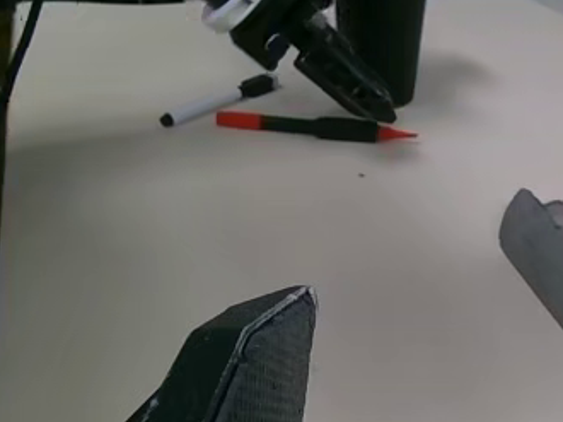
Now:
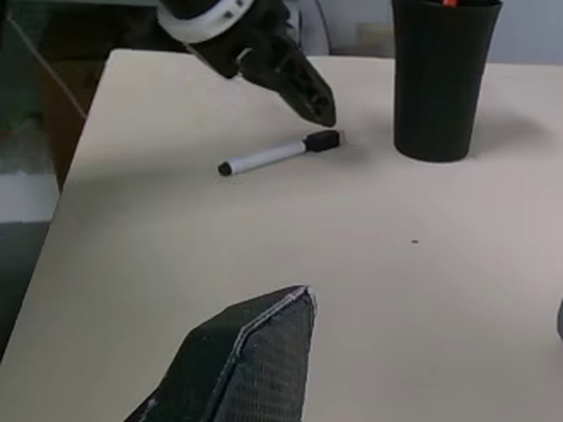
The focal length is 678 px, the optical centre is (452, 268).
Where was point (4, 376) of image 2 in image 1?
[4, 330]
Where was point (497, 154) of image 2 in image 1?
[436, 90]
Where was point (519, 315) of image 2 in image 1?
[466, 235]
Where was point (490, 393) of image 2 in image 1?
[449, 304]
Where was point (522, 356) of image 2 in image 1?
[473, 270]
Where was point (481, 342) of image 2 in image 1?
[436, 261]
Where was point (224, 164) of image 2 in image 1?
[165, 116]
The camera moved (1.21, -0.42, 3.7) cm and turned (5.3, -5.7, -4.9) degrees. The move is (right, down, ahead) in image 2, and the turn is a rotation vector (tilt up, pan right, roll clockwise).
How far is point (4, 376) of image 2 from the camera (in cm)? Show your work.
Match in image 1: (4, 330)
Lens distortion: too large to triangulate
Depth by eye ≈ 26.7 cm
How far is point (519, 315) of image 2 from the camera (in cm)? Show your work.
Match in image 1: (466, 235)
Lens distortion: small
Without the rotation = (466, 235) rotated by (-5.3, 5.7, 4.9) degrees = (534, 302)
Shift in x = 534 − 519 = 15 px
Pixels from centre = 534 − 452 = 82 px
Depth = (focal length × move right − pixels from centre × move ahead) ÷ shift = (678 × 1.21 − 82 × 3.7) ÷ 15 = (820.38 − 303.4) ÷ 15 = 516.98 ÷ 15 = 34.5 cm
